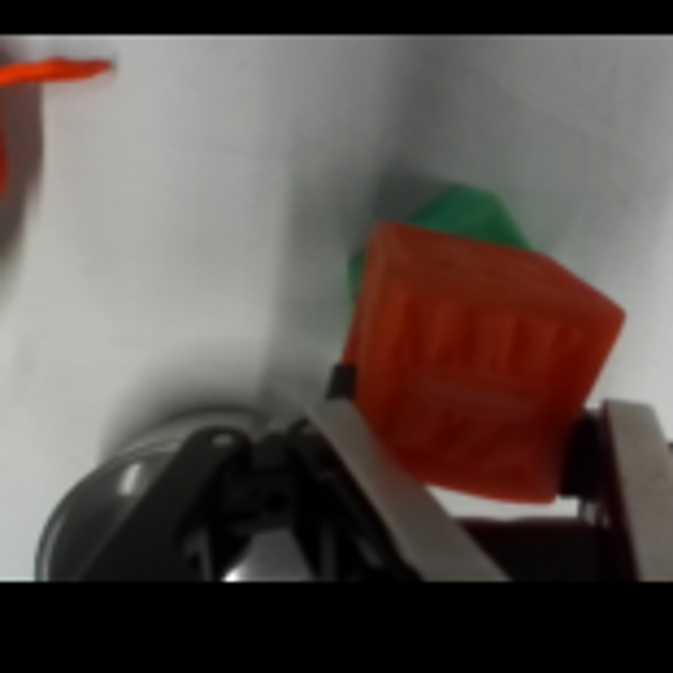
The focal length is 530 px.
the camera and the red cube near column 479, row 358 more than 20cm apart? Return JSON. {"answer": false}
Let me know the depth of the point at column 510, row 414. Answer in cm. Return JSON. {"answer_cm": 12.4}
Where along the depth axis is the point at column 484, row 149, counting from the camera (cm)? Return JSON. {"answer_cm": 20.3}
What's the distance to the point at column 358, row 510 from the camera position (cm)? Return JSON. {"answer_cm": 8.7}
